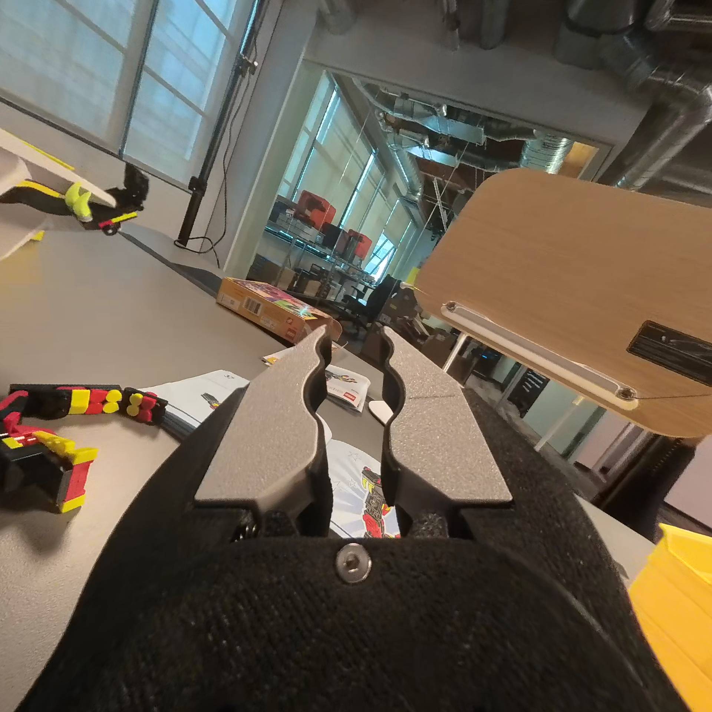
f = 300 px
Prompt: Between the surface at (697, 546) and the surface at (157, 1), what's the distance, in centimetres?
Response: 375.7 centimetres

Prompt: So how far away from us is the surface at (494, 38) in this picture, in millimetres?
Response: 2249 millimetres

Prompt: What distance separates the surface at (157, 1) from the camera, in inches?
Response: 85.9 inches

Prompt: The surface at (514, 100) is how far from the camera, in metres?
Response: 2.315 metres

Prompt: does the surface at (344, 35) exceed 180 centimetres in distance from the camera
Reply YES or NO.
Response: YES

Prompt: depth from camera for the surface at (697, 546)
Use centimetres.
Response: 19.5 centimetres

